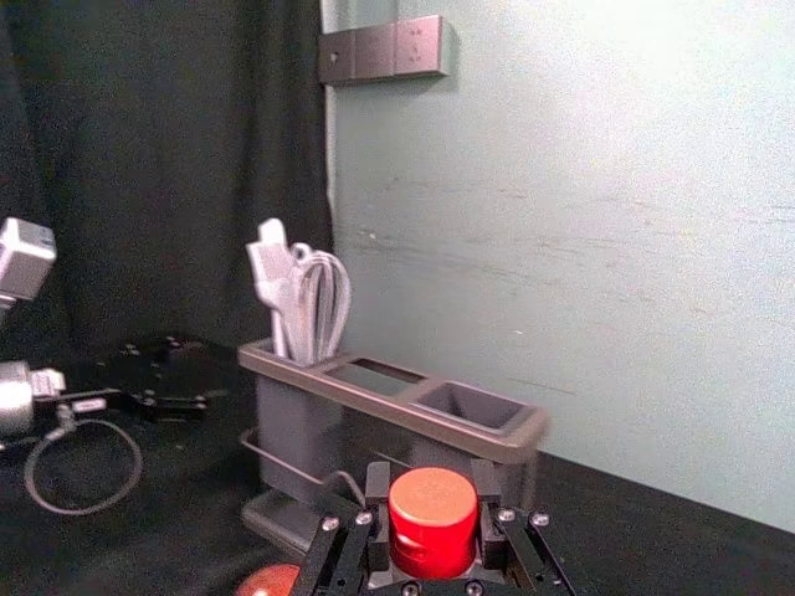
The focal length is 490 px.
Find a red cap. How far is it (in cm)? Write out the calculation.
Pixel: (431, 499)
Opposite edges: (391, 523), (476, 523)
Size in the image = 476 - 391 = 85 px
Real size: about 2.3 cm
Distance = focal length * real size / size in the image = 490 * 2.3 / 85 = 13.3 cm
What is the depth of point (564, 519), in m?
0.449
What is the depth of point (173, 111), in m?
0.811
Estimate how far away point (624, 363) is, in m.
0.765
